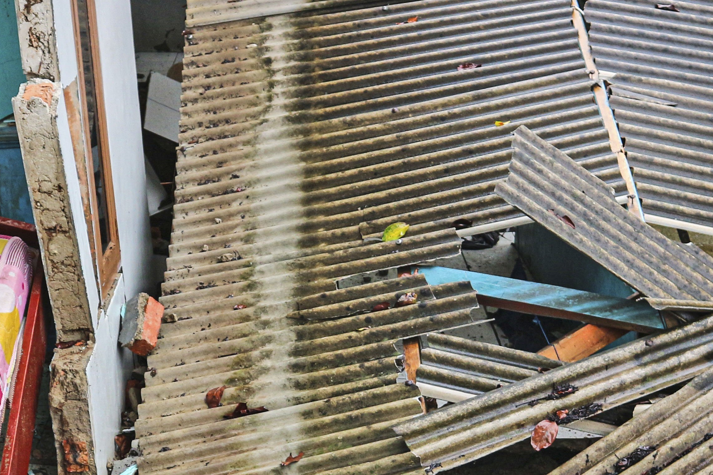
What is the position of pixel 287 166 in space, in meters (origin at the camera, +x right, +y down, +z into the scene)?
(-0.39, -0.38, 5.33)

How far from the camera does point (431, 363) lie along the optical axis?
419cm

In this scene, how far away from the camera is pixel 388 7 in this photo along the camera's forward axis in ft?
20.0

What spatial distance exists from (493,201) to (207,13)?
8.04 feet

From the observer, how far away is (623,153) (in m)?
4.91

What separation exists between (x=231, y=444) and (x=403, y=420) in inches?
31.2

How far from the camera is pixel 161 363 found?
4.63 m

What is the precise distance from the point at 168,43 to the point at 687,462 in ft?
23.5

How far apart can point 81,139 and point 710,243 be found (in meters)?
5.20

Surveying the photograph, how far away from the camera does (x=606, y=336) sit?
14.1 feet

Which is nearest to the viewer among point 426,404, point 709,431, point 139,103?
point 709,431

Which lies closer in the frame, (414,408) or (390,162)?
(414,408)

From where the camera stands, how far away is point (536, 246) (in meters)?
5.85

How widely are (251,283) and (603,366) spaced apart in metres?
1.83

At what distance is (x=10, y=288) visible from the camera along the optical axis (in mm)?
4368

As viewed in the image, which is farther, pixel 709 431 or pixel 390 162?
pixel 390 162

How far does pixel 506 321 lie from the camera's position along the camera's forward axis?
5203 millimetres

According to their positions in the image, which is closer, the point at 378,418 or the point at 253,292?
the point at 378,418

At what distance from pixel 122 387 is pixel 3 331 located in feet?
2.92

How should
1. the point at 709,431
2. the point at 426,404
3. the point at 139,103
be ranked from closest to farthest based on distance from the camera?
the point at 709,431 → the point at 426,404 → the point at 139,103

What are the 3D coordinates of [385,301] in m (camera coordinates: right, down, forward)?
(0.14, 0.32, 4.54)

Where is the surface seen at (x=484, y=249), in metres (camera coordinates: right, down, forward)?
(0.83, 0.09, 6.15)

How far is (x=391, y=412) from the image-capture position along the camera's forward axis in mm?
4079
